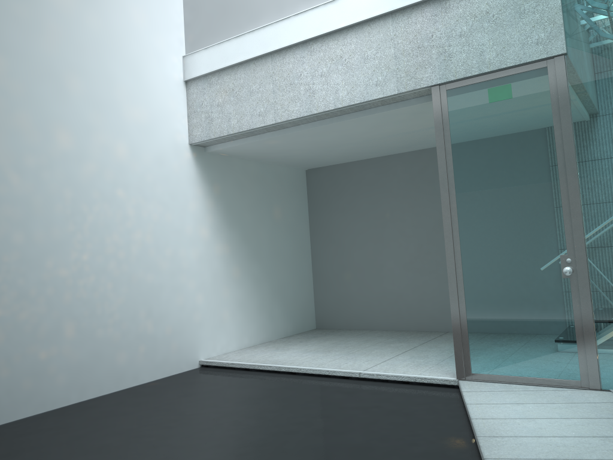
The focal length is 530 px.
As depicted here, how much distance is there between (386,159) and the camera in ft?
20.2

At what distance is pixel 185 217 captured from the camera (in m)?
4.98

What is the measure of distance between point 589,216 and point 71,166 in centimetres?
363

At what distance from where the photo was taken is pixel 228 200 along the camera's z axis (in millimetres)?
5502

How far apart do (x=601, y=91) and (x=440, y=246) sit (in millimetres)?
2803

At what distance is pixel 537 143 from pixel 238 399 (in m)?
2.63

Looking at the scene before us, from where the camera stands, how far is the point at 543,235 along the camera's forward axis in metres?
3.34

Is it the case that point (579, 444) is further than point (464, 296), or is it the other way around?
point (464, 296)

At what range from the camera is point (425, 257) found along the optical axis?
5.84 metres

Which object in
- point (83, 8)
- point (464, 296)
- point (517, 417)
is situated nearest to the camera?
point (517, 417)

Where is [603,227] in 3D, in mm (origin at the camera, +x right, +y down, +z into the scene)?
(1769, 93, 3158)

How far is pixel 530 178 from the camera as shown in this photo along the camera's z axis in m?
3.40

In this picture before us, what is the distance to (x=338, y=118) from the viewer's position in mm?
4425

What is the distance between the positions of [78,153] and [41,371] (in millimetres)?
1623

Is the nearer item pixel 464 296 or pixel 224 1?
pixel 464 296

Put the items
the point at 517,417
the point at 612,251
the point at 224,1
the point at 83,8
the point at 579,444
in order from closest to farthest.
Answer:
1. the point at 579,444
2. the point at 517,417
3. the point at 612,251
4. the point at 83,8
5. the point at 224,1

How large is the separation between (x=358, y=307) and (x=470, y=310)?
9.14 ft

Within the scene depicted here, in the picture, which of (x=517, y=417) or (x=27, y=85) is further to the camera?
(x=27, y=85)

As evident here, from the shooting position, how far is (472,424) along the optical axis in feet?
8.90

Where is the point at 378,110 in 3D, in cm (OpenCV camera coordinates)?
(57, -80, 422)

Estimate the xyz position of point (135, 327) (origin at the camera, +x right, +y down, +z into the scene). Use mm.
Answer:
(-1415, 963, 4393)

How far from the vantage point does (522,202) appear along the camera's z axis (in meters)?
3.42

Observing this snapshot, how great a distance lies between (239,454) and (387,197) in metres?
3.95
